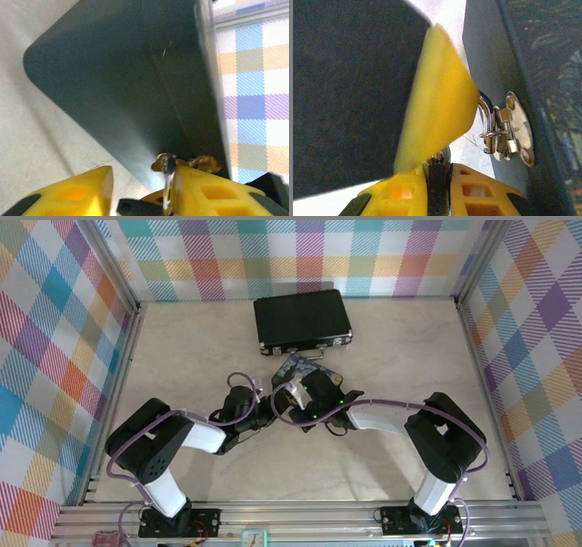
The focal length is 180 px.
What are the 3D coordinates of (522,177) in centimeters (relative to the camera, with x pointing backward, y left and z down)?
(-7.8, -3.9, 3.1)

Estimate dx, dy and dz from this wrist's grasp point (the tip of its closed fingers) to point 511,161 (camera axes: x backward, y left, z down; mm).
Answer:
(5, -36, -9)

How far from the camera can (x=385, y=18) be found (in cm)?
3.4

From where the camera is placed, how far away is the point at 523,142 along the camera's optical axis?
0.219 ft

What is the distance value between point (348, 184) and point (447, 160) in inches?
1.95

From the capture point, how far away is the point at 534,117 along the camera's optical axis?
0.059 metres

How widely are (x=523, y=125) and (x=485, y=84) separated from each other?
0.053 metres

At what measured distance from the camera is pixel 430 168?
0.252 feet

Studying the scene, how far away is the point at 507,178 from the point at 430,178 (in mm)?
50

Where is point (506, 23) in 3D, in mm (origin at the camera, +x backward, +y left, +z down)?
(-64, -26, -31)

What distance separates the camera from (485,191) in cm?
7.1

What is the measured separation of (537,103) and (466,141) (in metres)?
0.080

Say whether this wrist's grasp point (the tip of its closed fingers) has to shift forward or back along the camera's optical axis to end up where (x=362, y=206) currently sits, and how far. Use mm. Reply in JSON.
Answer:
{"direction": "back", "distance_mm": 36}

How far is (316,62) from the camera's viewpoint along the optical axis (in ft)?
0.104

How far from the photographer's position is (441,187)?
0.250ft

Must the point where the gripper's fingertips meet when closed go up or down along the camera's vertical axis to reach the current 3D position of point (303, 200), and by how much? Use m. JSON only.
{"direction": "down", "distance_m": 0.042}

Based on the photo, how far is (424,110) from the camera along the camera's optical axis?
42mm

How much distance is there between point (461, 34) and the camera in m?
0.151

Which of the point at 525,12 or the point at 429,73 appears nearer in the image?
the point at 429,73

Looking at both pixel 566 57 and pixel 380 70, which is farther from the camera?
pixel 566 57

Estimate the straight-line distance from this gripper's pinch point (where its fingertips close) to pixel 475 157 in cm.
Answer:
4.4

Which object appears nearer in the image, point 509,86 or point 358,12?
point 358,12

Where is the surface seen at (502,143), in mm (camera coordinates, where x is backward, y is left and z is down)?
(-77, -29, 15)

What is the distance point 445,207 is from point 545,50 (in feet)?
0.237

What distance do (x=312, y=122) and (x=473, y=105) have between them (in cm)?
4.9
